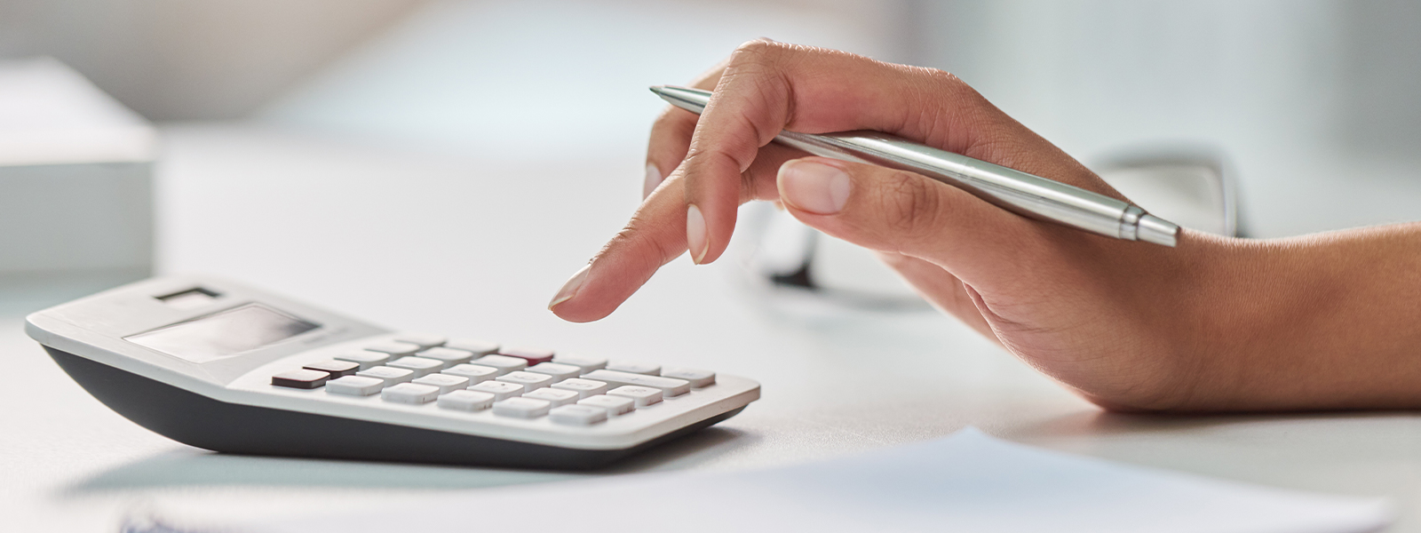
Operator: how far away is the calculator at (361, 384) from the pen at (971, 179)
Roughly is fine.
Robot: 6 inches or so.
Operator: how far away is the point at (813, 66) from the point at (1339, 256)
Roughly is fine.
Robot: 6 inches or so.
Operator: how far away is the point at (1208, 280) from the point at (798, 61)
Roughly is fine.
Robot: 5 inches or so.
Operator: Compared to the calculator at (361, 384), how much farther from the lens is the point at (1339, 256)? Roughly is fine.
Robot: 2 inches.
